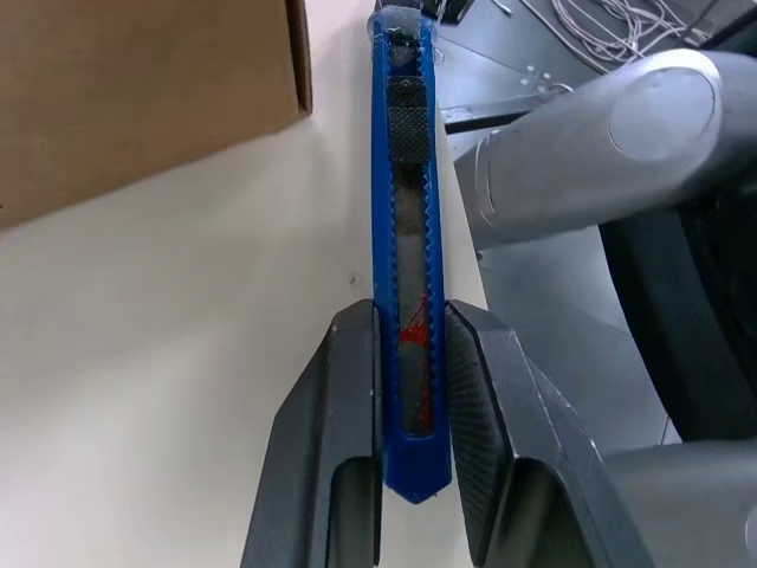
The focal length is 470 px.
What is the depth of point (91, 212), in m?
0.122
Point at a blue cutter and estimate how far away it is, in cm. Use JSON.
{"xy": [406, 237], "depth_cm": 10.3}
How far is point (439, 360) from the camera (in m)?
0.094
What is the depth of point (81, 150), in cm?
10.1
